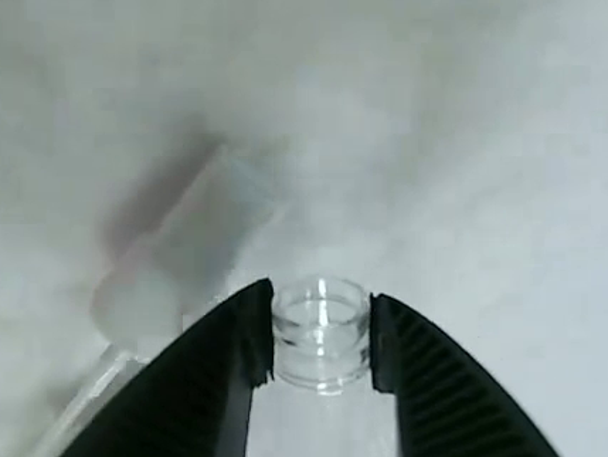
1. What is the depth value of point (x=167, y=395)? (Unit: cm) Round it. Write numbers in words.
Eleven centimetres.
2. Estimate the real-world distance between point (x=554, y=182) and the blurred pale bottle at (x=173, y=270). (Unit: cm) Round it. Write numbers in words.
Nine centimetres.
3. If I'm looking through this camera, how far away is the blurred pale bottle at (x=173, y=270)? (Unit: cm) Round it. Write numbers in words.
Thirteen centimetres.
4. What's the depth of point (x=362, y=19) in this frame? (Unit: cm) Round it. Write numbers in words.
Thirteen centimetres.
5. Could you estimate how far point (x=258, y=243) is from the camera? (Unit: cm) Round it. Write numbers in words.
Fourteen centimetres.
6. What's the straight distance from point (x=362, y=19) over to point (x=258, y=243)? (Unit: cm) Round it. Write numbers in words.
Five centimetres.
